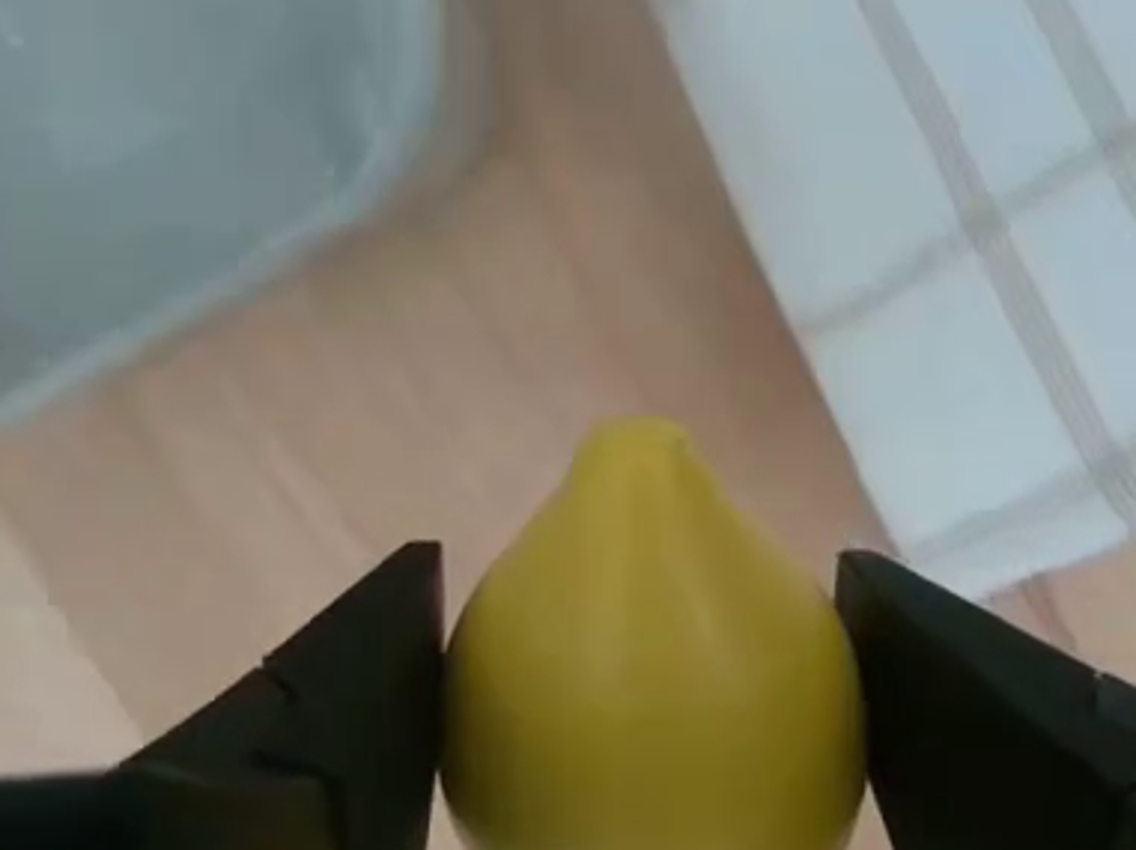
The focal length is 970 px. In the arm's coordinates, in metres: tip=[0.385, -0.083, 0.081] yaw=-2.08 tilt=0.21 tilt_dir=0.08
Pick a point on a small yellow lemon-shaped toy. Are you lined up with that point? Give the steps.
Small yellow lemon-shaped toy: pixel (651, 693)
Spot straight below the gripper: (669, 604)
Gap right in the picture ≈ -0.001 m
Gap up in the picture ≈ 0.003 m
Picture right, in the arm's axes = (cos(yaw), sin(yaw)) = (cos(-2.08), sin(-2.08)) = (-0.487, -0.873)
Picture up, in the arm's axes = (-sin(yaw), cos(yaw)) = (0.873, -0.487)
Move = gap right × picture right + gap up × picture up = -0.001 × (-0.487, -0.873) + 0.003 × (0.873, -0.487) = (0.003, -0.001) m
Target = tip + move = (0.385, -0.083) + (0.003, -0.001) = (0.388, -0.084) m
Length of the move = √(0.003² + (-0.001)²) = 0.003 m
Lined up (within 0.02 m)? 0.003 < 0.02, so yes
